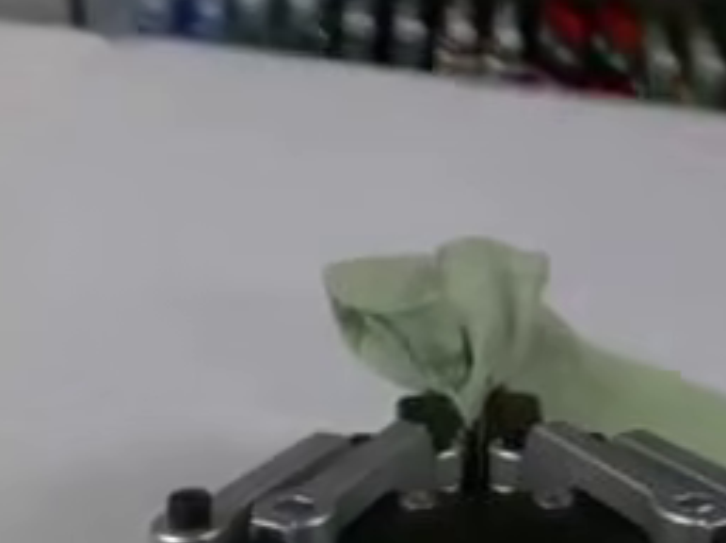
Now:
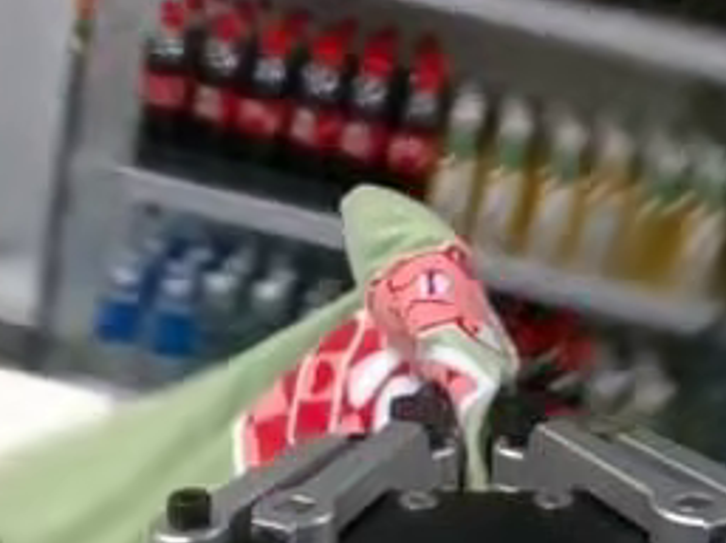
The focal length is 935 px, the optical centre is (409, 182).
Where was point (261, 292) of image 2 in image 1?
[296, 1]
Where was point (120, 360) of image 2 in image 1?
hidden
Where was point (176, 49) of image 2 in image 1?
out of view
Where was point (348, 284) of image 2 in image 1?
out of view
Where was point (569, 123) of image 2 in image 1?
out of view
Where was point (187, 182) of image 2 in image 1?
out of view
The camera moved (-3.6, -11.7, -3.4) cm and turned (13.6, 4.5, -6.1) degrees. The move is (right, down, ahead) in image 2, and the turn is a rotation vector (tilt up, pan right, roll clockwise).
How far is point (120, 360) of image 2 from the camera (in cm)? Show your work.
Same point in image 1: hidden, so can't triangulate
Estimated depth ≈ 135.6 cm
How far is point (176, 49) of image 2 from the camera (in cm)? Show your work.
Same point in image 1: out of view, so can't triangulate
Estimated depth ≈ 127.7 cm
